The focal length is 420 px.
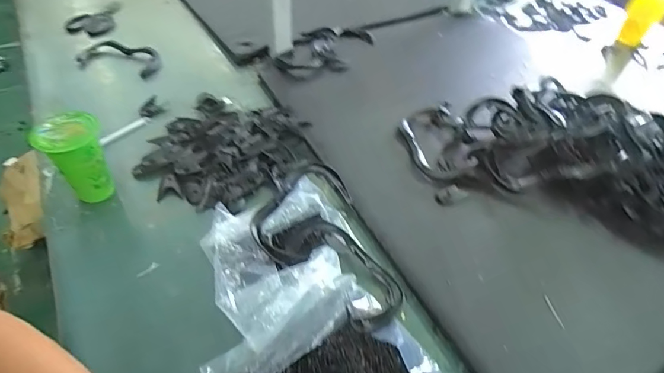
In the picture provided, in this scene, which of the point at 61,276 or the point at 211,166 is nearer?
the point at 61,276

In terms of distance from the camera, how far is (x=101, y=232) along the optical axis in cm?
64.1

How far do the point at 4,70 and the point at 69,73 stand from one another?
1.549 m

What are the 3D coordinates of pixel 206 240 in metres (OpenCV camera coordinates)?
(-0.186, 0.080, 0.624)

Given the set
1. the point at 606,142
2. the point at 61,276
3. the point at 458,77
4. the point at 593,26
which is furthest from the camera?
the point at 593,26

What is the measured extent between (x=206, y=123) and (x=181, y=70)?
9.12 inches

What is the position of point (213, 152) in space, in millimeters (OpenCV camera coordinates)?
(-208, -60, 740)

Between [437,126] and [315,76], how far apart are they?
299mm

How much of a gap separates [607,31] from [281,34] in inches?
36.59

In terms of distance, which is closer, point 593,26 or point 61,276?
point 61,276

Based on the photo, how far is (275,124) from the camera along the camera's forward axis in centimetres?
80.2

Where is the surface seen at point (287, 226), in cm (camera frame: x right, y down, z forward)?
(-6.6, 6.0, 63.5)

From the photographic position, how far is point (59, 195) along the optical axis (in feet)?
2.181

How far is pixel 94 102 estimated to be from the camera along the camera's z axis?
0.827 metres

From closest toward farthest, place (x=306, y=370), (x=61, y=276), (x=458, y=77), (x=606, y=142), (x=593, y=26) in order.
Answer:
(x=306, y=370) < (x=61, y=276) < (x=606, y=142) < (x=458, y=77) < (x=593, y=26)

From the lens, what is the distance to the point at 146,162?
734 mm

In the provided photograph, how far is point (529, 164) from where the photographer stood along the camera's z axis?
73.8cm

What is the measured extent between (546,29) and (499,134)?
2.015 ft

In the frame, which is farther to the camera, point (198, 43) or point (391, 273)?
point (198, 43)

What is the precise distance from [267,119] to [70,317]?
0.450 m

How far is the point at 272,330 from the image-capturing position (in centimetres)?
51.8

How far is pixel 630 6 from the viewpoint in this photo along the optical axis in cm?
111.7

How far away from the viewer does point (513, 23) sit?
1207 mm
